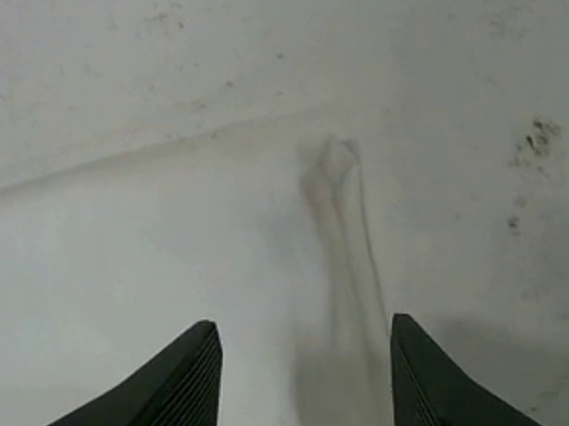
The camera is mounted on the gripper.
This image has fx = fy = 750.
distance from camera to the surface at (255, 267) = 20.4 centimetres
camera depth of the surface at (130, 259) = 23.8 centimetres
the surface at (162, 48) depth value = 21.8 centimetres
